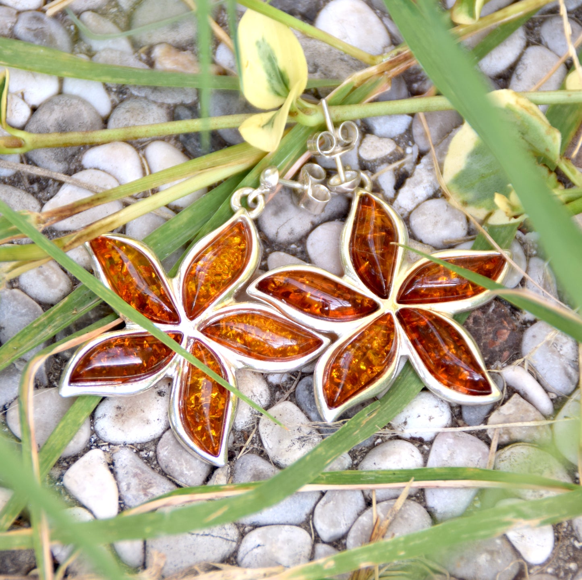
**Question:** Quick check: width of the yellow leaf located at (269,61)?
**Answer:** 8 millimetres

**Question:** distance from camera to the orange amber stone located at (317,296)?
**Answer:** 104 millimetres

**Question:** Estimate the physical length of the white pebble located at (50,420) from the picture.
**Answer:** 11 millimetres

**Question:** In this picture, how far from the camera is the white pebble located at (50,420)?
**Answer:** 101 millimetres

